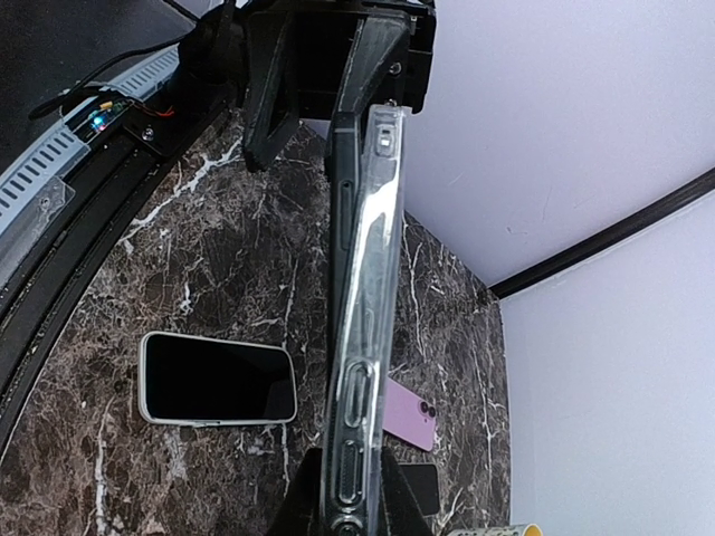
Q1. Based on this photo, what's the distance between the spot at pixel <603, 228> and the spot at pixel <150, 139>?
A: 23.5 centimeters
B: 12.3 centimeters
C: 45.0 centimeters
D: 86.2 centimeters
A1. D

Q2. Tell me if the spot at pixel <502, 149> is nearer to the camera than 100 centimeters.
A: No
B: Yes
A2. B

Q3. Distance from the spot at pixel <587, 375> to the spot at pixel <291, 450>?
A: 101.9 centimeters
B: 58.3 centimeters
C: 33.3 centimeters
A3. B

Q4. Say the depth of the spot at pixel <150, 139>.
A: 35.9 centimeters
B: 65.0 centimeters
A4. A

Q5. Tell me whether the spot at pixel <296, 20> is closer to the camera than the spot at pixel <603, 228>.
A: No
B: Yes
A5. B

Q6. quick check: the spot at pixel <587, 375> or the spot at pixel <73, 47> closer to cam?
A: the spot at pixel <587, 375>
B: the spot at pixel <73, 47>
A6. B

